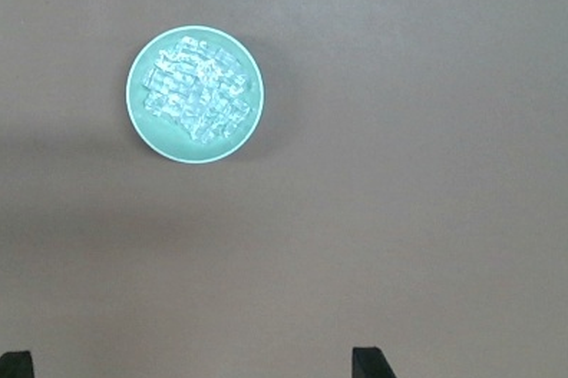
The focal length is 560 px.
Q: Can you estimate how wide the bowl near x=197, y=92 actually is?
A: About 13.7 centimeters
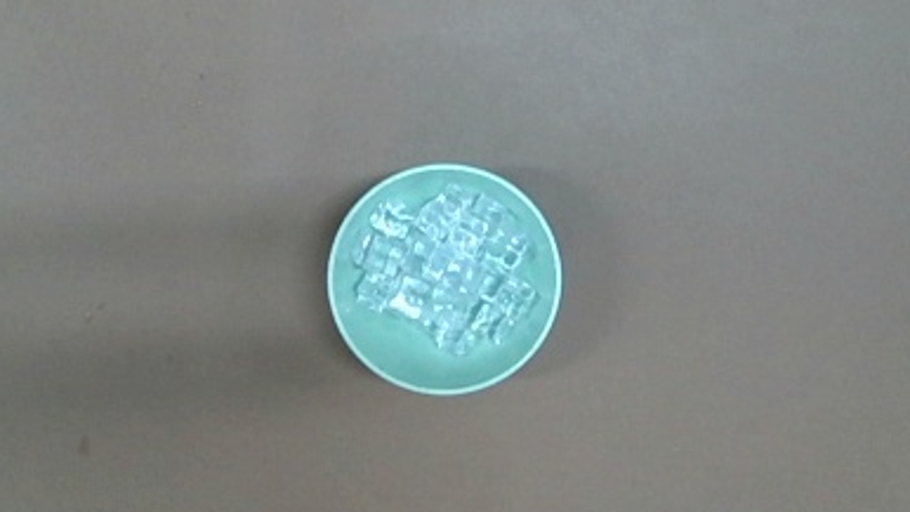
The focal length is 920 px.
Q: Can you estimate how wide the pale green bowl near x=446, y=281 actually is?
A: About 13.8 centimeters
